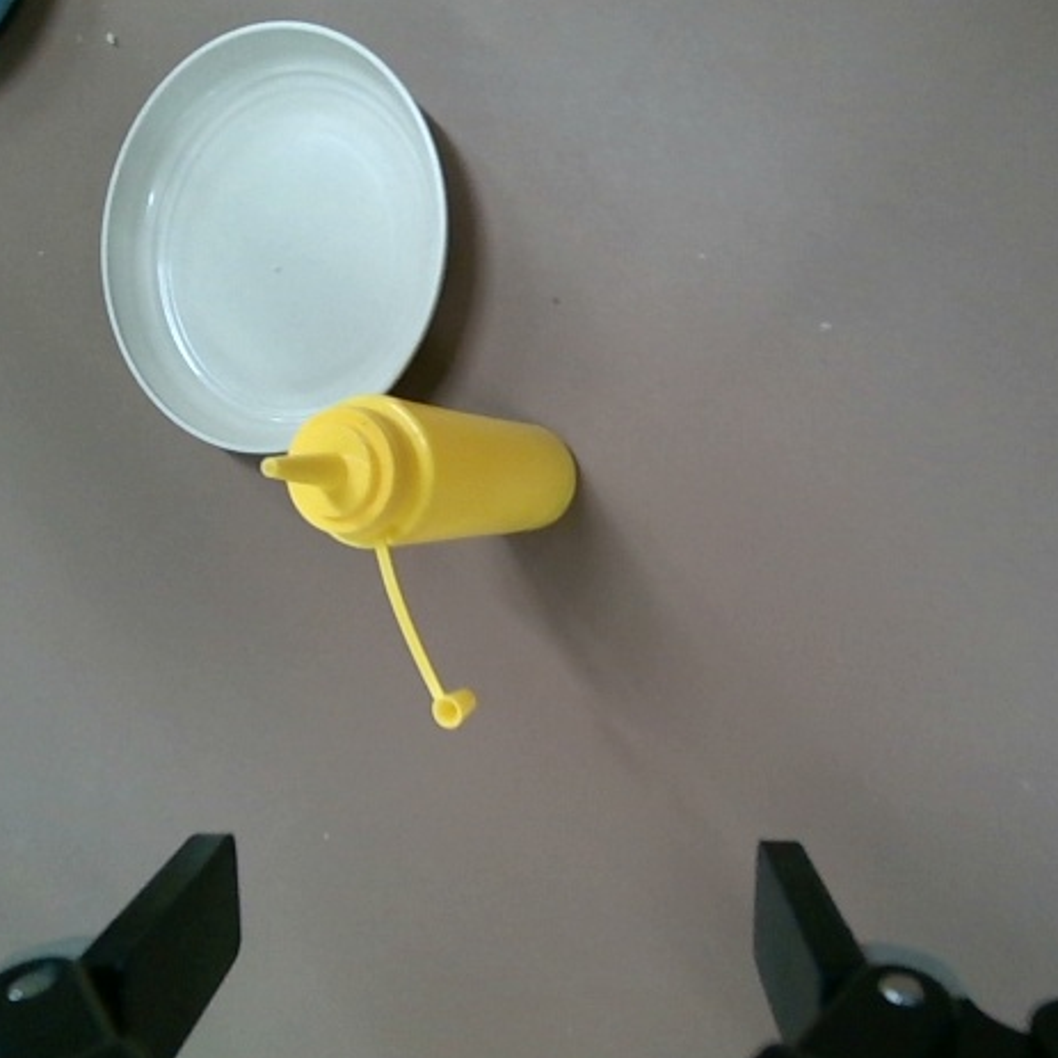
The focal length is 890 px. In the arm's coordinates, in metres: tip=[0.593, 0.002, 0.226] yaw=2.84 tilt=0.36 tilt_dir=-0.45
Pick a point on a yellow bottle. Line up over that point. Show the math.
Yellow bottle: pixel (382, 471)
Where the gripper would land: (719, 643)
Error right in the picture: about -0.073 m
Error up in the picture: about 0.074 m
Picture right, in the arm's axes = (cos(yaw), sin(yaw)) = (cos(2.84), sin(2.84)) = (-0.955, 0.297)
Picture up, in the arm's axes = (-sin(yaw), cos(yaw)) = (-0.297, -0.955)
Move = error right * picture right + error up * picture up = -0.073 * (-0.955, 0.297) + 0.074 * (-0.297, -0.955) = (0.048, -0.092) m
Goal = tip + move = (0.593, 0.002) + (0.048, -0.092) = (0.641, -0.090) m
Distance to move = sqrt(0.048^2 + (-0.092)^2) = 0.104 m
Lined up before moving (within 0.02 m)? 0.104 >= 0.02, so no
